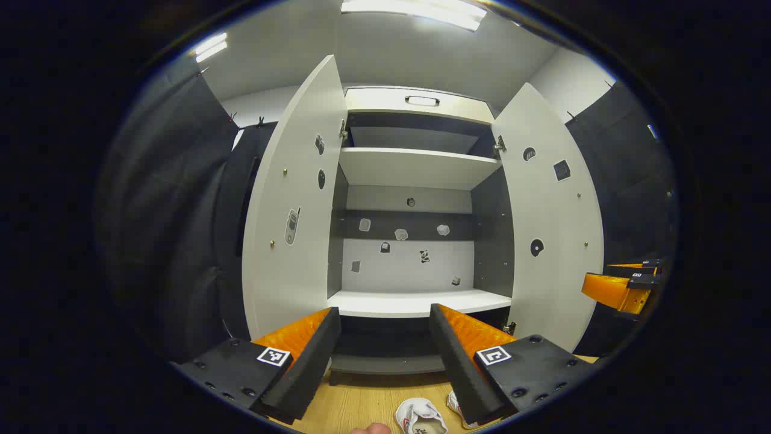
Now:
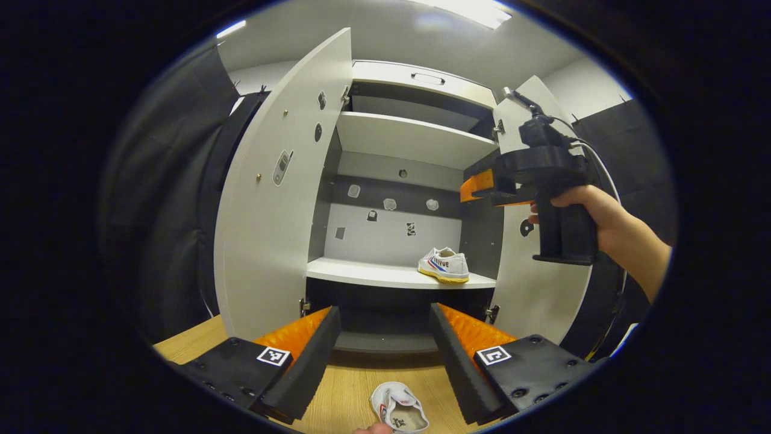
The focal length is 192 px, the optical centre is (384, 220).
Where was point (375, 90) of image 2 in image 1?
[372, 120]
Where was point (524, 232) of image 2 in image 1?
[534, 252]
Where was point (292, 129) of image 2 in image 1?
[295, 184]
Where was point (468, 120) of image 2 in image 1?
[468, 140]
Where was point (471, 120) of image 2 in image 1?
[470, 138]
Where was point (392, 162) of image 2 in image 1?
[398, 191]
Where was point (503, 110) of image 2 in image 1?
[502, 125]
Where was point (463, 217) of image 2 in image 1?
[475, 238]
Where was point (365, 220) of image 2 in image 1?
[379, 252]
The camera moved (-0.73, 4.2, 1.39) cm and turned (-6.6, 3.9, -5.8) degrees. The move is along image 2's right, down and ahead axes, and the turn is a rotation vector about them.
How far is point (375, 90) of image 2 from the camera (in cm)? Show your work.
Match in image 1: (372, 120)
Lens distortion: too large to triangulate
Depth ≈ 50.6 cm
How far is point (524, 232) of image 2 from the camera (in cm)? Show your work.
Match in image 1: (534, 252)
Lens distortion: too large to triangulate
Depth ≈ 35.2 cm
